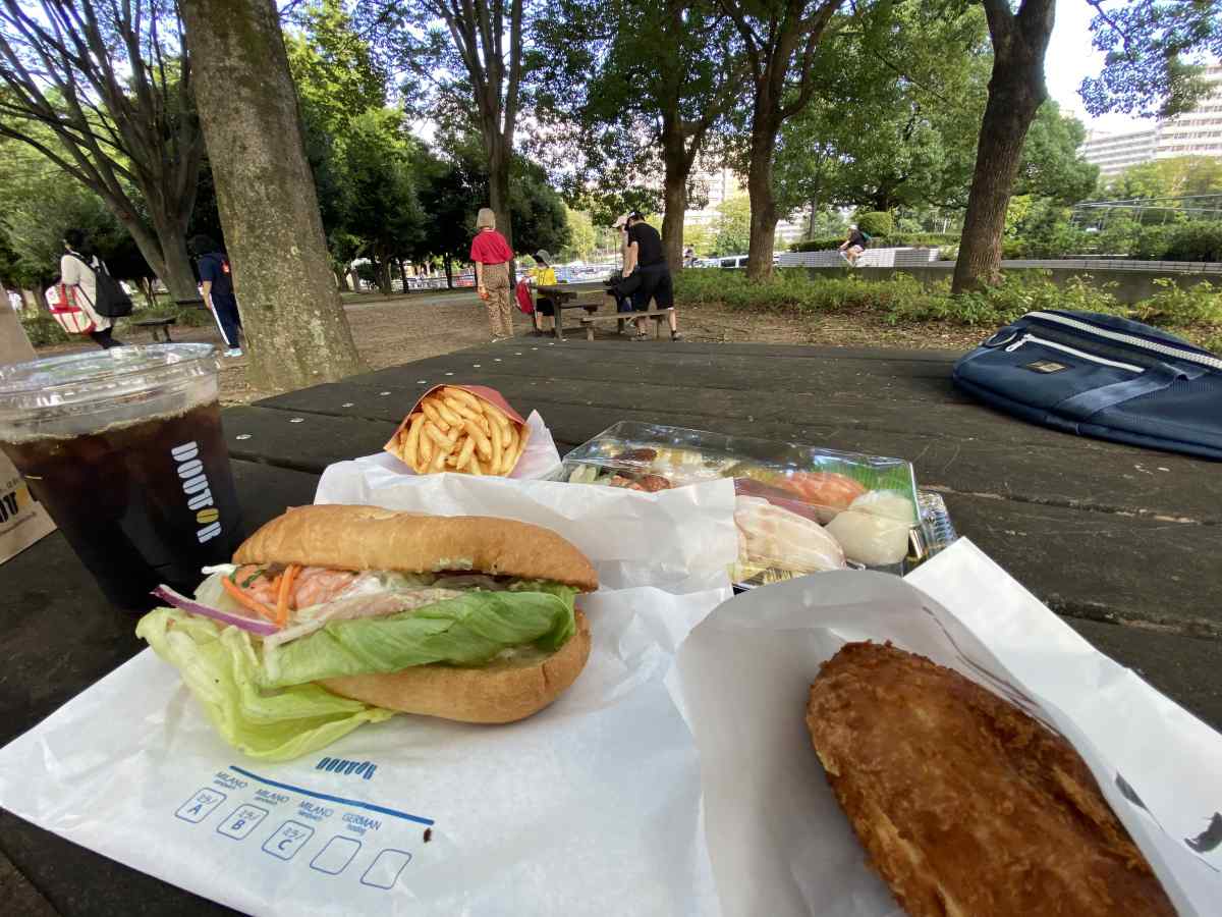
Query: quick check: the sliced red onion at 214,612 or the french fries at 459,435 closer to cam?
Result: sliced red onion
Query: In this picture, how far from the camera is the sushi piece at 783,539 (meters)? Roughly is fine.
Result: 0.30
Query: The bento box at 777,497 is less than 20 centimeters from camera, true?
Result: no
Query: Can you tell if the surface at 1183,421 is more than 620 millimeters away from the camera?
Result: no
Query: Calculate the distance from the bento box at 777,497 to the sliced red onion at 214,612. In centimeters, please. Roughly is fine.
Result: 25
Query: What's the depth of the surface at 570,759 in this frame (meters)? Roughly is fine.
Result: 0.22
